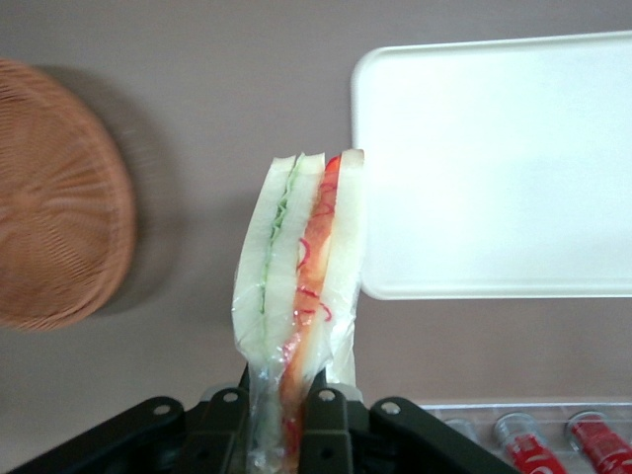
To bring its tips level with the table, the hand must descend 28 cm.
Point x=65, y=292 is 2 cm above the table.
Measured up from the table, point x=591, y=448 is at 5 cm.
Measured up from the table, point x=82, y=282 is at 2 cm.
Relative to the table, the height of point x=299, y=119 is 0 cm.
